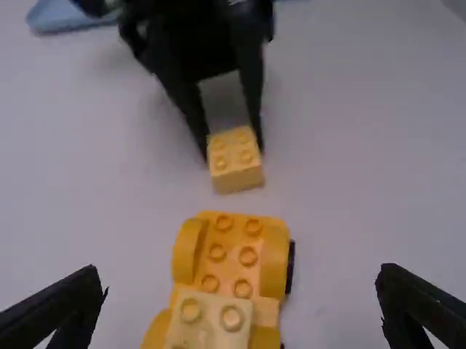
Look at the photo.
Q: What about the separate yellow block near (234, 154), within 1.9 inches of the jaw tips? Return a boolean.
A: false
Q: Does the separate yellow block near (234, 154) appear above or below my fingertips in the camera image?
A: above
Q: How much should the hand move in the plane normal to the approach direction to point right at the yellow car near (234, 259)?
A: 0.3 centimetres left, 2.7 centimetres down
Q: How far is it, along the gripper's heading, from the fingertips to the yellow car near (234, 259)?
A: approx. 3.9 centimetres
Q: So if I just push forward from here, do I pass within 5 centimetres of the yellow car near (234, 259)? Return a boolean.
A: true
